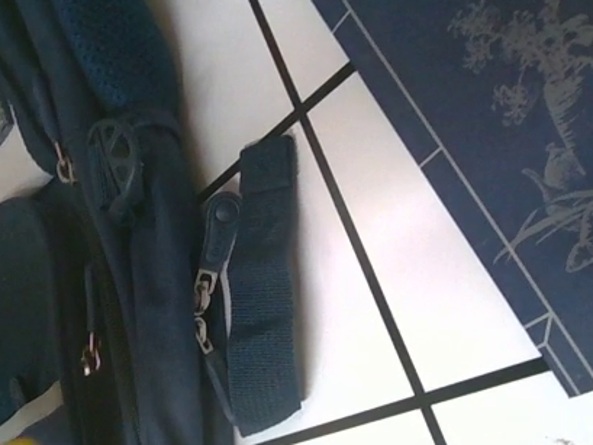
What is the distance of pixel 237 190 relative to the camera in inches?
8.51

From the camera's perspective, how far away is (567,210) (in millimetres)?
132

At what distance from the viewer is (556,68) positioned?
5.22 inches

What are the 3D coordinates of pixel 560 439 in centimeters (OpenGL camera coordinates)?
(6.7, -5.5, -14.2)

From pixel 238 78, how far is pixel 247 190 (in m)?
0.042

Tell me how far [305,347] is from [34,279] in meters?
0.125

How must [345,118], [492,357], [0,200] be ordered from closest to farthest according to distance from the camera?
[492,357] < [345,118] < [0,200]

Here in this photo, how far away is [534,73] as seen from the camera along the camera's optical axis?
13.6 centimetres

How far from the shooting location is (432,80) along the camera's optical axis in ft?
0.508

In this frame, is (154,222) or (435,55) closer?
(435,55)

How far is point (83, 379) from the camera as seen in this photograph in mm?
216

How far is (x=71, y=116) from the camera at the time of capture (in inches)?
8.55

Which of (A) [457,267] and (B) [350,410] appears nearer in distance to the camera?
(A) [457,267]

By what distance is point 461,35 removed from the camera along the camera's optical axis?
14.8 centimetres

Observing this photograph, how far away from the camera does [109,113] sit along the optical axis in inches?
8.48

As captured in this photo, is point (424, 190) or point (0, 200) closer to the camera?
point (424, 190)

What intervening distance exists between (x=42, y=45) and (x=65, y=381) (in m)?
0.128

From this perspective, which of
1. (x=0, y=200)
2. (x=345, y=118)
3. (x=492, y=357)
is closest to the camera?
(x=492, y=357)

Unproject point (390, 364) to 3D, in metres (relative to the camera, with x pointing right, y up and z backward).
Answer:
(0.029, -0.044, -0.175)

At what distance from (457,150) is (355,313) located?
6.1cm

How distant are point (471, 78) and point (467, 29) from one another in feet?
0.039

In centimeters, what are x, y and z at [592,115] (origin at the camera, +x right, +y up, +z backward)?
(6.4, 2.3, -12.8)

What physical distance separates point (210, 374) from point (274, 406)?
1.04 inches
